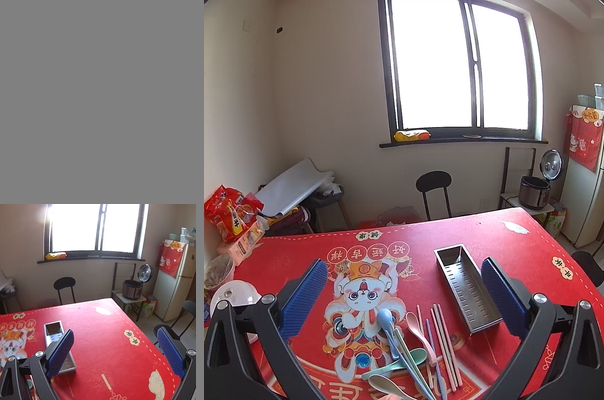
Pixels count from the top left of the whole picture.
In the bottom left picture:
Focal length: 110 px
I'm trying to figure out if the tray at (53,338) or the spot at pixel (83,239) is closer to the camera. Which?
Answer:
Should be the tray at (53,338).
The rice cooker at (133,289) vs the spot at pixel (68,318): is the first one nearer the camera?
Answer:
nope
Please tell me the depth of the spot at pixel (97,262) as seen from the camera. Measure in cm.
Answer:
About 142.3 cm from the camera.
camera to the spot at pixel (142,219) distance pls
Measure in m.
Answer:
The spot at pixel (142,219) sits about 1.349 m away.
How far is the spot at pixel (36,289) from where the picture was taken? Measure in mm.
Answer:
Looks like 1291 mm.
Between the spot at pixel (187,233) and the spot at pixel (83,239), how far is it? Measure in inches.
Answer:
That's roughly 59.4 in.
